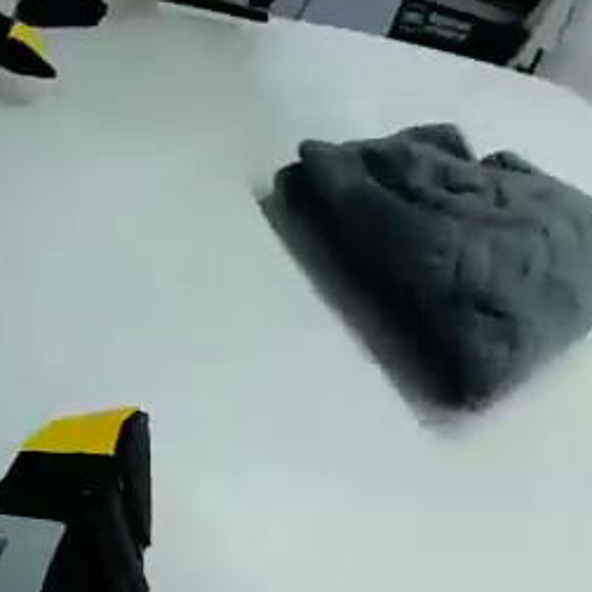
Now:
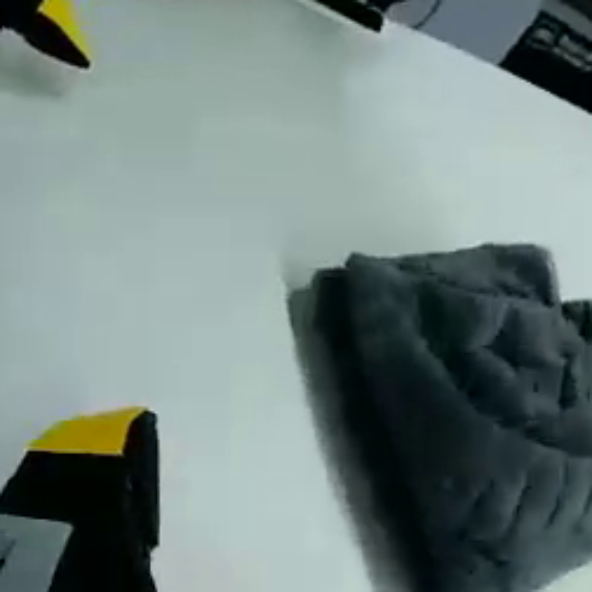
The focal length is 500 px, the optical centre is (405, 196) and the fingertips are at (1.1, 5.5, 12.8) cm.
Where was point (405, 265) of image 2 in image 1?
[347, 144]
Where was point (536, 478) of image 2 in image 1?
[498, 244]
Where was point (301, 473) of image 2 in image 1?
[308, 314]
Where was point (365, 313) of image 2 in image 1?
[322, 173]
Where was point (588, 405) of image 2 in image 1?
[522, 204]
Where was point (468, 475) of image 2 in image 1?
[441, 251]
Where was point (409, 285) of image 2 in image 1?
[353, 151]
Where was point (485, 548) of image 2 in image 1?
[480, 302]
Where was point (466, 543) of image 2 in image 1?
[462, 304]
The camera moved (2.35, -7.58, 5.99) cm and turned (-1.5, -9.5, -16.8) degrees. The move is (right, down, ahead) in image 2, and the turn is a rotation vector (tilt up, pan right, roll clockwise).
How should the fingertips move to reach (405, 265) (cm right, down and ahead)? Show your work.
In image 1: (347, 144)
Lens distortion: small
Without the rotation = (347, 144) rotated by (1.5, 9.5, 16.8) degrees = (448, 129)
Parallax in y = 129 - 265 = -136 px
Pixels from centre = 129 - 196 = -67 px
Depth = (focal length * move down - pixels from centre * move ahead) / parallax = (500 * (-7.58) - (-67) * 5.99) / (-136) = (-3790 - (-401.33)) / (-136) = -3388.67 / (-136) = 24.9 cm
Right of the camera = (x - centre x) * depth / focal length = (405 - 405) * 24.9 / 500 = 0.0 cm
Down from the camera = (y - centre y) * depth / focal length = (265 - 196) * 24.9 / 500 = 3.4 cm
Offset = (right, down, depth) - fingertips = (0.0, 3.4, 24.9) - (1.1, 5.5, 12.8) = (-1.1, -2.1, 12.1) cm
Between the fingers? no
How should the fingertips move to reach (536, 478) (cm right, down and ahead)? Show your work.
In image 1: (498, 244)
Lens distortion: too large to triangulate
Estimated depth ~ 16.9 cm
Right of the camera ~ 5.2 cm
Down from the camera ~ 11.1 cm
Offset = (right, down, depth) - fingertips = (5.2, 11.1, 16.9) - (1.1, 5.5, 12.8) = (4.1, 5.6, 4.1) cm
Between the fingers? no
